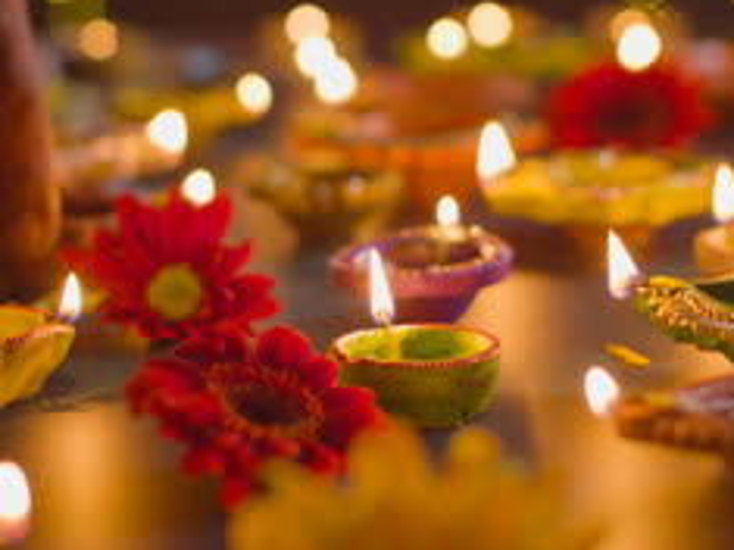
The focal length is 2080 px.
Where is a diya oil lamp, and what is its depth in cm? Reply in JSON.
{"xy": [429, 267], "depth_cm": 68.8}
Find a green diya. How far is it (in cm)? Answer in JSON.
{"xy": [423, 370], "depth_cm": 57.9}
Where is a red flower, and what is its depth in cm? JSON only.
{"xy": [254, 407], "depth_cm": 55.9}
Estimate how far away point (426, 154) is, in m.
0.892
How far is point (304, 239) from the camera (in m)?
0.818
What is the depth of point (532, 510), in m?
0.441
